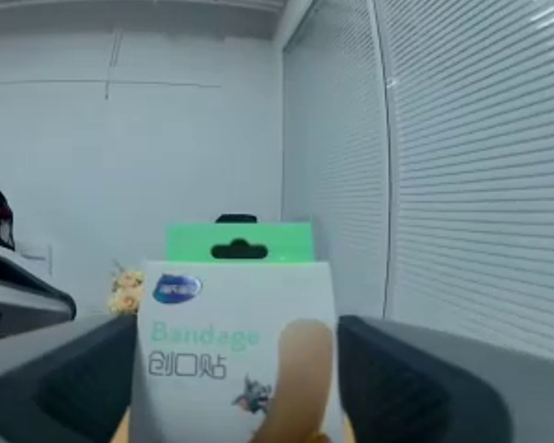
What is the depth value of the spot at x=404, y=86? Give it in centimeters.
81.3 centimeters.
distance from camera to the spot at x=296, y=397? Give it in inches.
3.9 inches.
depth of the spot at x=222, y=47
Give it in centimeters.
200.1 centimeters.
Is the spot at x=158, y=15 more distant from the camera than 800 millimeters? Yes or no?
Yes.
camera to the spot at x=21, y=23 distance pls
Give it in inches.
57.1 inches.
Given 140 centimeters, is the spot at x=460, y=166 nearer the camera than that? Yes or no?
Yes.
